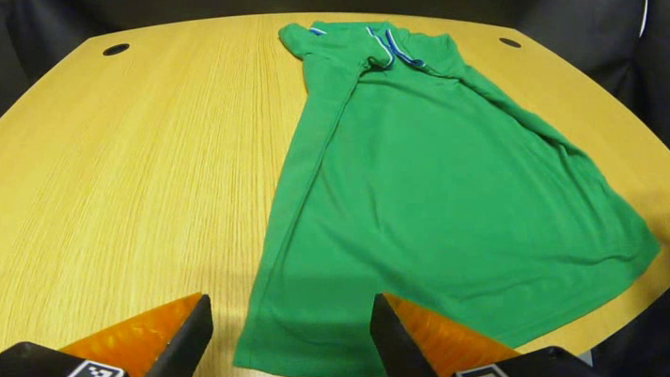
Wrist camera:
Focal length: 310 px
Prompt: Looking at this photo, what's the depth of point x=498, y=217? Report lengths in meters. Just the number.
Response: 0.236

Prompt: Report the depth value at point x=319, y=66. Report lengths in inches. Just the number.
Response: 14.0

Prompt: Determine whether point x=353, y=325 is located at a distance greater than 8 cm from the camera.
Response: yes

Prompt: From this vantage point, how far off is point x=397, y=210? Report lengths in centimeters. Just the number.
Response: 23.6

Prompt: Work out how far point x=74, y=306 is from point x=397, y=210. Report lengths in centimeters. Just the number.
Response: 26.3

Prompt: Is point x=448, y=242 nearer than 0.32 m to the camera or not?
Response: yes

